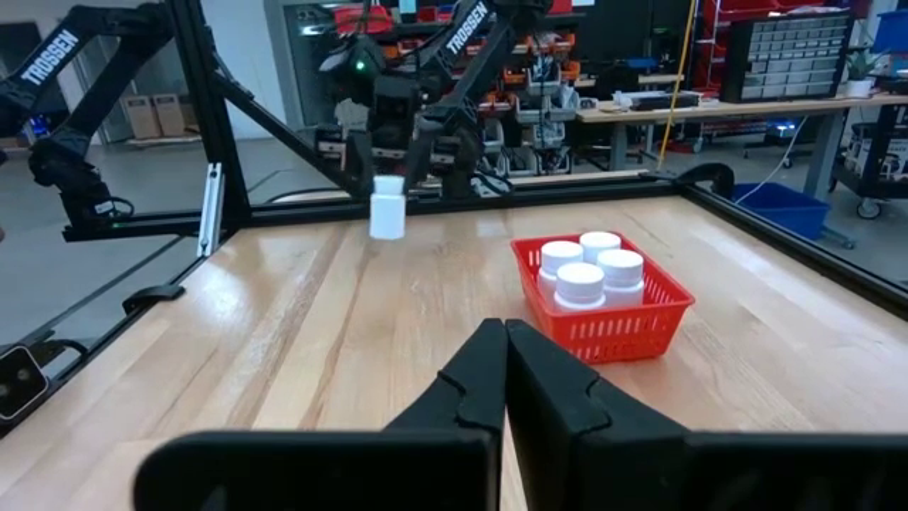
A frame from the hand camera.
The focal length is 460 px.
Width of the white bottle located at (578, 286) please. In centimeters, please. approx. 3.5 cm
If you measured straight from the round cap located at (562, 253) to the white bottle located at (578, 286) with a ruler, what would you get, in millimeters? approx. 51 mm
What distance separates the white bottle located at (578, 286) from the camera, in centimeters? approx. 34.7 cm
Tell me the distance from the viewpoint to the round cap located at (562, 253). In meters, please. approx. 0.392 m
